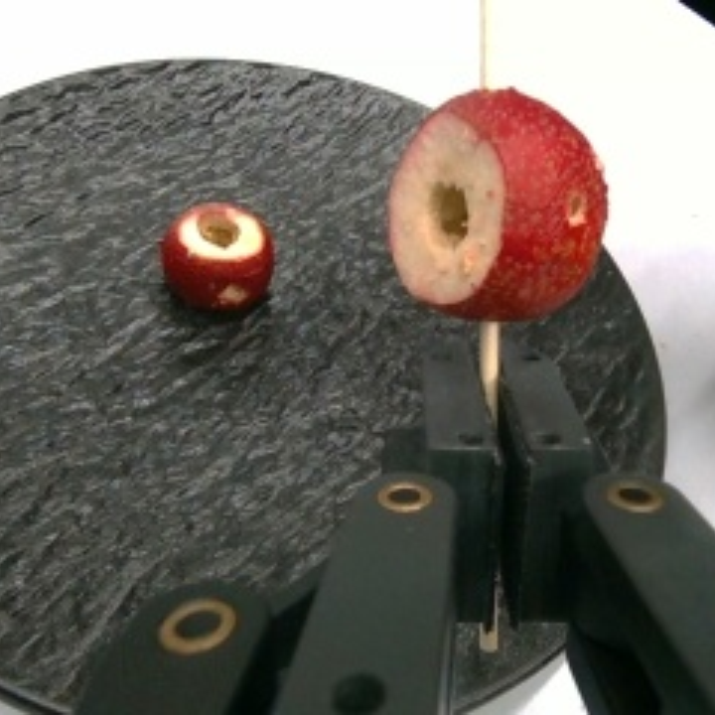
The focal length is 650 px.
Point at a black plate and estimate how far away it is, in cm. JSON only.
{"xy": [7, 448], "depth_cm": 13.2}
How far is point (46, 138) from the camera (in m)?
0.181
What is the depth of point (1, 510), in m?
0.123
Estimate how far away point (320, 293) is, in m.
0.188
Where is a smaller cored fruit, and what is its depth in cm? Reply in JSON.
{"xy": [218, 254], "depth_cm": 16.2}
